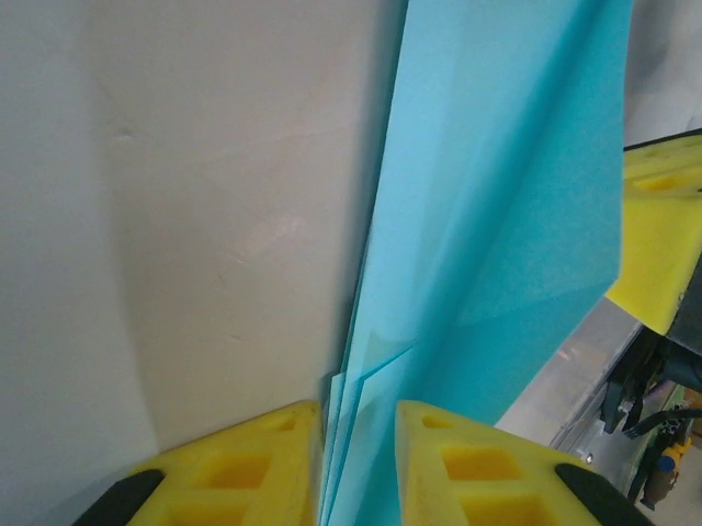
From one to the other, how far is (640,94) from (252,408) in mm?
180

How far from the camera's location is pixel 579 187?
4.28 inches

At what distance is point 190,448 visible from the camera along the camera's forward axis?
0.07 meters

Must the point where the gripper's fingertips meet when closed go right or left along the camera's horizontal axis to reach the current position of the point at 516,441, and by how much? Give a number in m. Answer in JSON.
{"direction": "right", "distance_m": 0.026}

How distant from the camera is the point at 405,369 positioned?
0.368 ft

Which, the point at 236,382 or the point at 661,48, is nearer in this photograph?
the point at 236,382

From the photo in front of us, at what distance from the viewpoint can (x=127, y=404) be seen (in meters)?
0.06

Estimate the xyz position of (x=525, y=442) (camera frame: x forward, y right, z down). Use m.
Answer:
(0.071, 0.029, 0.030)

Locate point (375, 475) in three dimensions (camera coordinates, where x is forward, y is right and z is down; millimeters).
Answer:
(118, 7, 59)

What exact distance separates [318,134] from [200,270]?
2.9 cm

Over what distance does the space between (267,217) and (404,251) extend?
1.47 inches

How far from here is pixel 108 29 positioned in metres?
0.05

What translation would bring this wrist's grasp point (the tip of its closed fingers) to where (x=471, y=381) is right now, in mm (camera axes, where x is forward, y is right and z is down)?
(21, 30, -3)

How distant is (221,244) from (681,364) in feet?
1.35

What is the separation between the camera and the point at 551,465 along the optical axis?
6.3cm

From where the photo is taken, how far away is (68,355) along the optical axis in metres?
0.06

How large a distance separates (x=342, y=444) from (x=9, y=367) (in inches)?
2.86

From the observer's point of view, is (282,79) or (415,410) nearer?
(282,79)

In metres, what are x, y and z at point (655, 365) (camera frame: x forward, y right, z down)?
(0.352, 0.250, 0.085)

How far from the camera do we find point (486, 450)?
0.07m

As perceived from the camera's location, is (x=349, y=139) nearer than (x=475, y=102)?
Yes

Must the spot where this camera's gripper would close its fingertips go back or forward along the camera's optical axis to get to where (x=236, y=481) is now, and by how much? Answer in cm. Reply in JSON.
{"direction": "back", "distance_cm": 2.4}

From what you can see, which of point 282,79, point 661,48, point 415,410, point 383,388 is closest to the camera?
point 282,79

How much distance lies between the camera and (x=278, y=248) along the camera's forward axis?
0.238 ft

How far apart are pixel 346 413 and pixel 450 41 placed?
3.27 inches

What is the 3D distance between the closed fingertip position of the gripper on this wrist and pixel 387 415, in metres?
0.02

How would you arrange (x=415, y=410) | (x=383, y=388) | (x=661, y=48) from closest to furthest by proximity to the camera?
(x=415, y=410) < (x=383, y=388) < (x=661, y=48)
